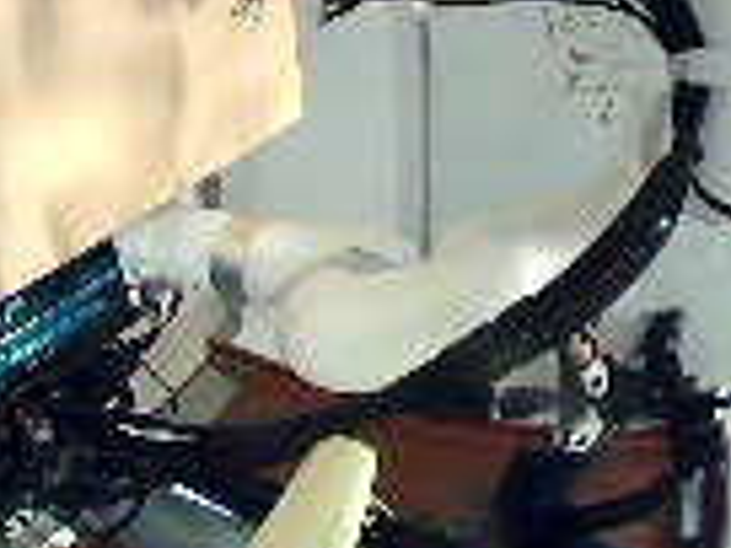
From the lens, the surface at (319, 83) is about 111.3 centimeters away.
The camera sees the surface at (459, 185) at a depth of 123.0 centimeters.
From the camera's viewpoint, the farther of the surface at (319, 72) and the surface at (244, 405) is the surface at (244, 405).
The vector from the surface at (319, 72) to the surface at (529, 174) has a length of 67.7 centimeters.
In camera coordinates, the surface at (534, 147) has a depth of 111.1 centimeters.
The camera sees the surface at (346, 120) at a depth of 117.3 centimeters.
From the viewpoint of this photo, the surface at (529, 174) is 116.2 centimeters away.
